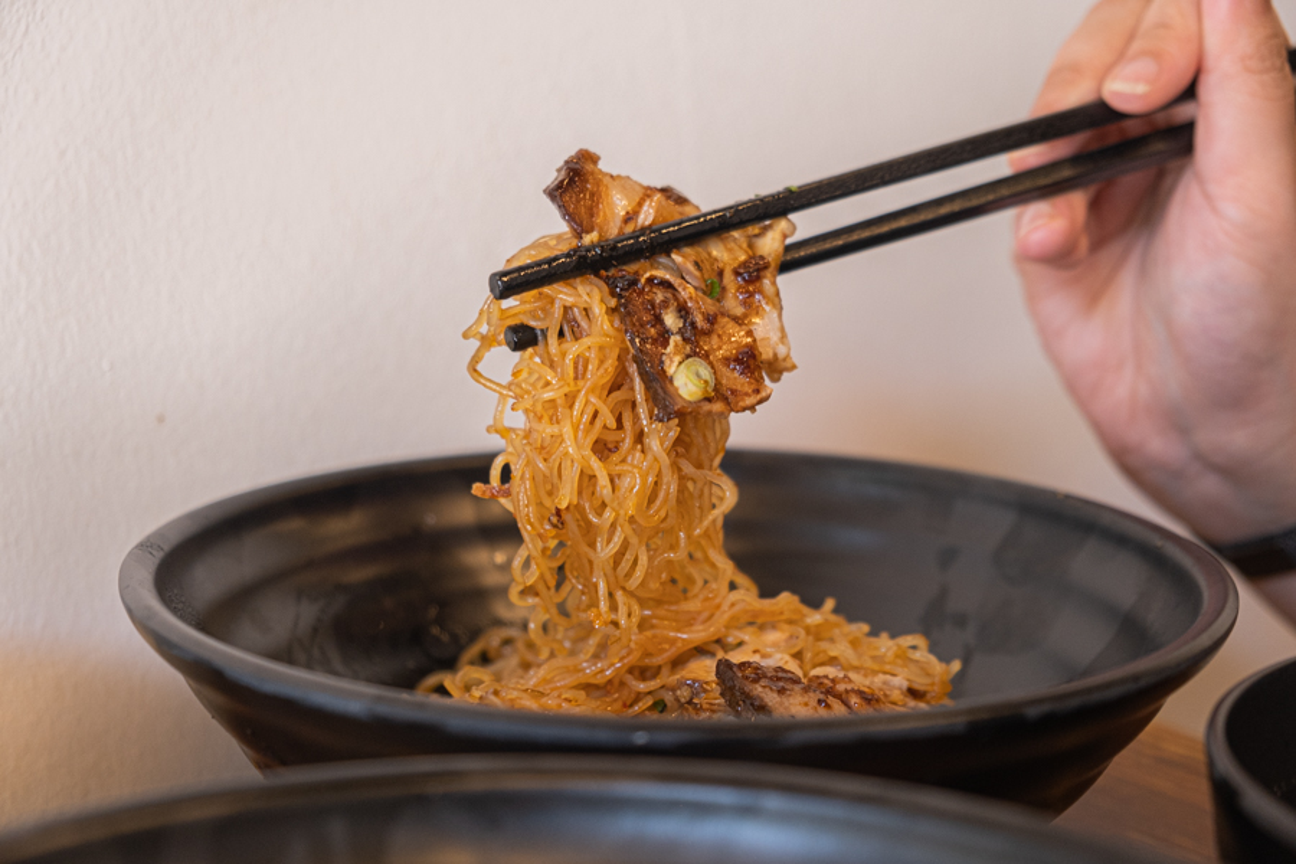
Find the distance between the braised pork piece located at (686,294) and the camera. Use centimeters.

Approximately 24.8 cm.

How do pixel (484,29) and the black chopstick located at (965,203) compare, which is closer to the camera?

The black chopstick located at (965,203).

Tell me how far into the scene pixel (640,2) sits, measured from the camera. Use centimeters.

Approximately 34.6 cm.

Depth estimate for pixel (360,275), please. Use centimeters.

Approximately 31.6 cm.

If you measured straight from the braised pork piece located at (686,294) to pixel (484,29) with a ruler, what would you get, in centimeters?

Approximately 11.0 cm.

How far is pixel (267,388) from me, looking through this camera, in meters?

Approximately 0.304 m.

